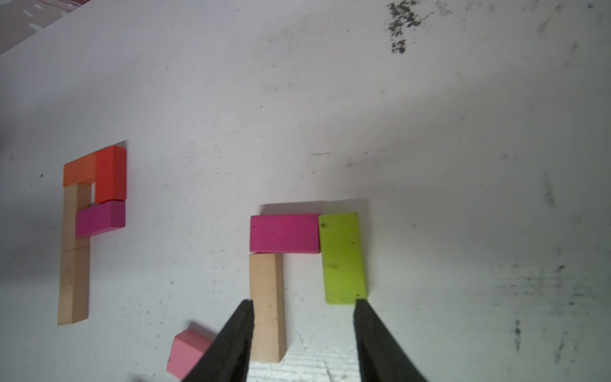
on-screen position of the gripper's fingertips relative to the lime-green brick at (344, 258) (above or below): below
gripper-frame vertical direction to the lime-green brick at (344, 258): down
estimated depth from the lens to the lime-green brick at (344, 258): 157 mm
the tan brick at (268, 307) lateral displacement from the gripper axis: 29 mm left
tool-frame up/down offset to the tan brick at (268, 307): 66 mm down
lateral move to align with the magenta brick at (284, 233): 17 mm left
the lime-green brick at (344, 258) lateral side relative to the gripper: right
